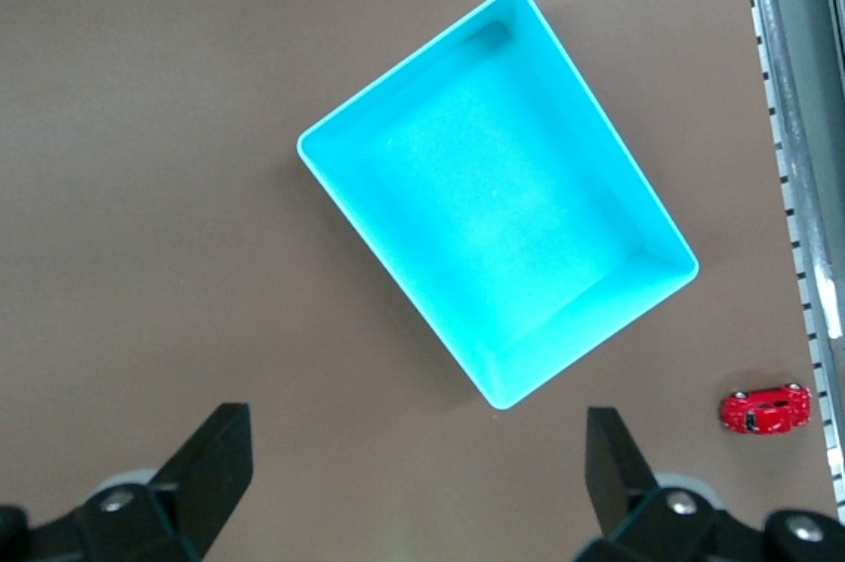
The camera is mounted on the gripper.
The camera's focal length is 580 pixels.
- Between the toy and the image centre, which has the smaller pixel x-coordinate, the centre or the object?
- the centre
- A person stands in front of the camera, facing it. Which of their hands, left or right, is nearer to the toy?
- left
